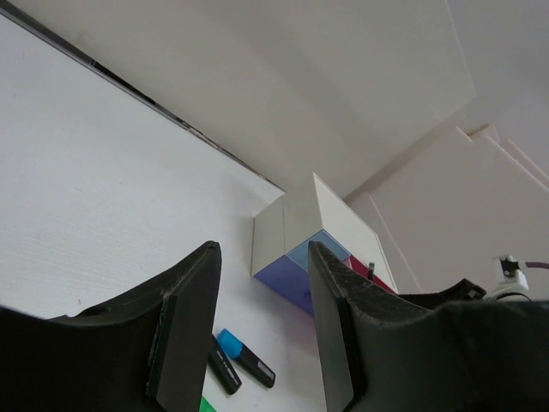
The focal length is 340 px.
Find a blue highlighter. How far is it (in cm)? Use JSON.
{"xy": [235, 349], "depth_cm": 43.8}
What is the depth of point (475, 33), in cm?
75.4
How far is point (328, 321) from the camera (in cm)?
9.1
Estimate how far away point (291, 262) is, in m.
0.561
